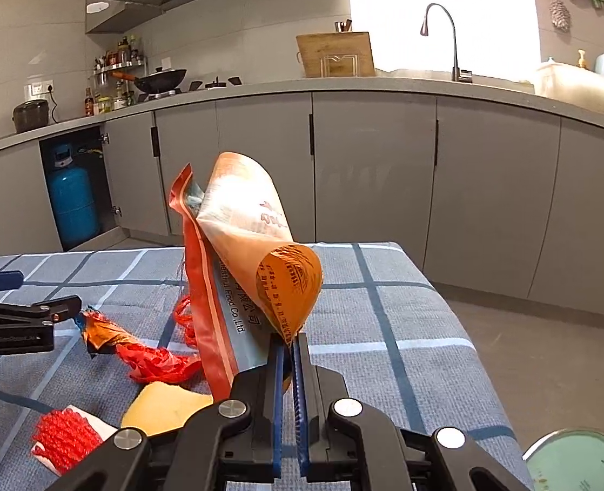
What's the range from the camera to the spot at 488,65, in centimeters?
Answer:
120.2 centimeters
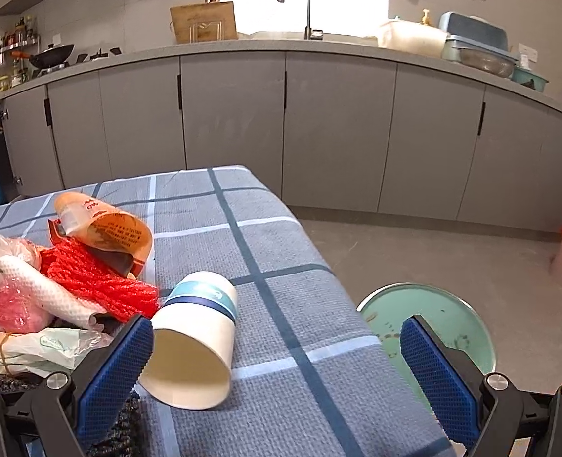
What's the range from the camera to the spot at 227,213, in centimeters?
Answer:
40.4 centimeters
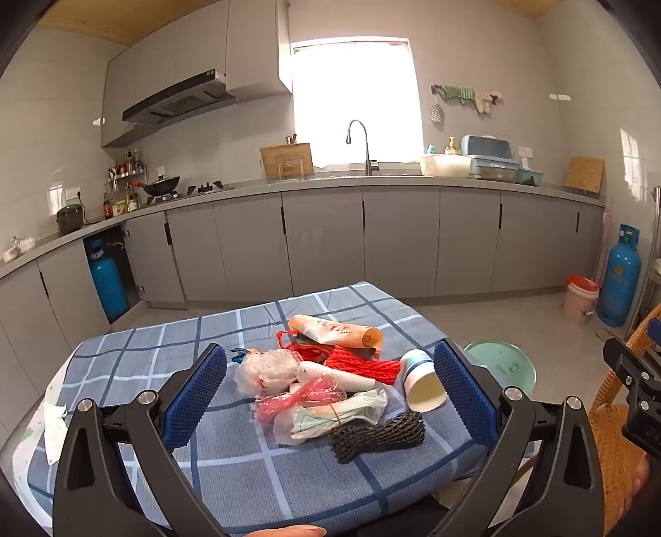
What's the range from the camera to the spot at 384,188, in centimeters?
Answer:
125.1 centimeters
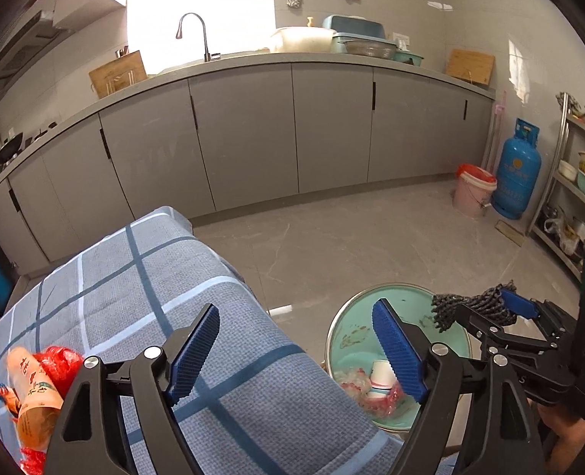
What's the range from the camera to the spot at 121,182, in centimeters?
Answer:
86.2 centimeters
